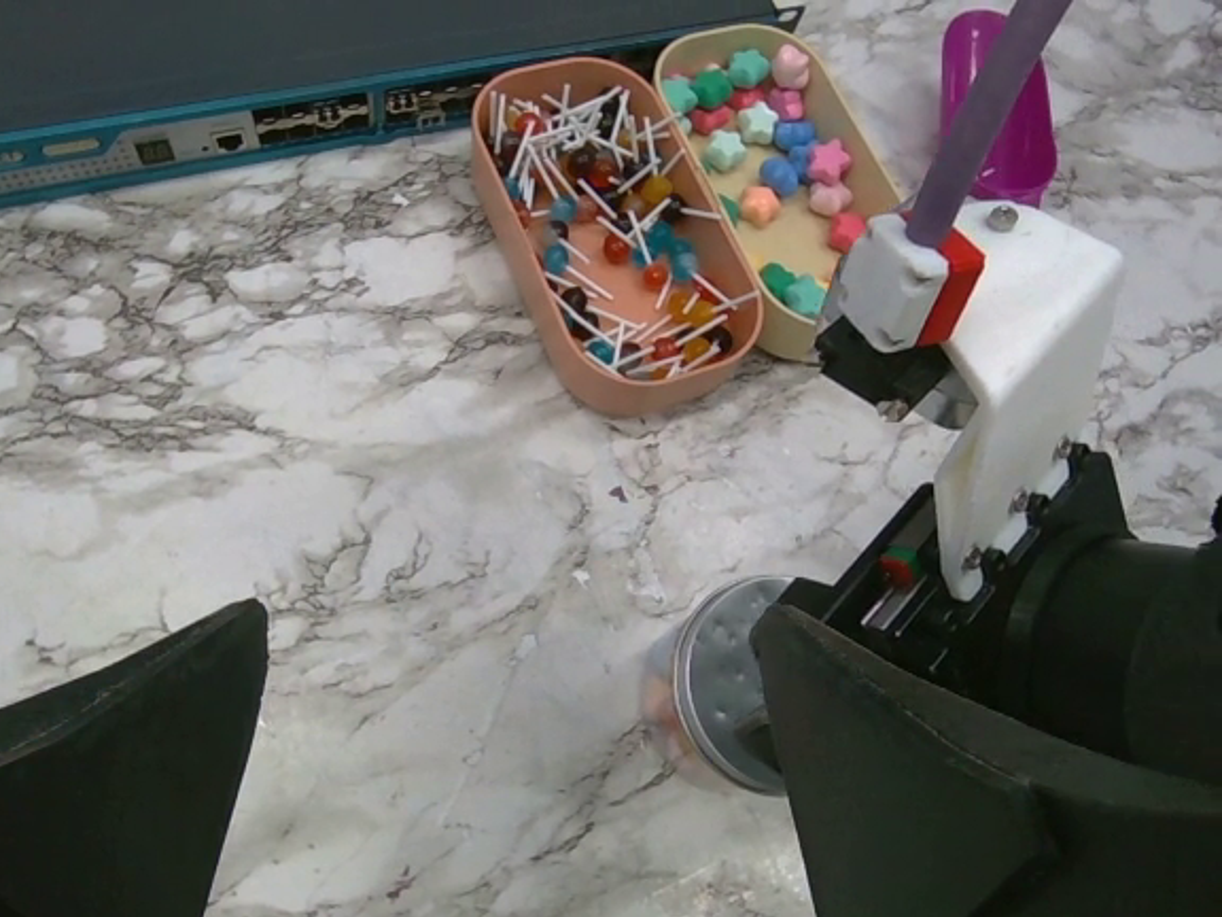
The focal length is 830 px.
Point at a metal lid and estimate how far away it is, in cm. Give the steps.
Position in the image: (720, 695)
Opposite edges: (726, 776), (734, 583)
Size in pixels = sqrt((734 - 726)^2 + (776 - 583)^2) = 193 px
True size: about 7.3 cm
Depth = focal length * true size / size in pixels = 830 * 7.3 / 193 = 31.4 cm
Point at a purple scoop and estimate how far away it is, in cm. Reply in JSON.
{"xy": [1021, 164], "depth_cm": 47.1}
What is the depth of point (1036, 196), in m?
0.451
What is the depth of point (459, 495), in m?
0.394
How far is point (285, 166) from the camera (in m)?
0.437
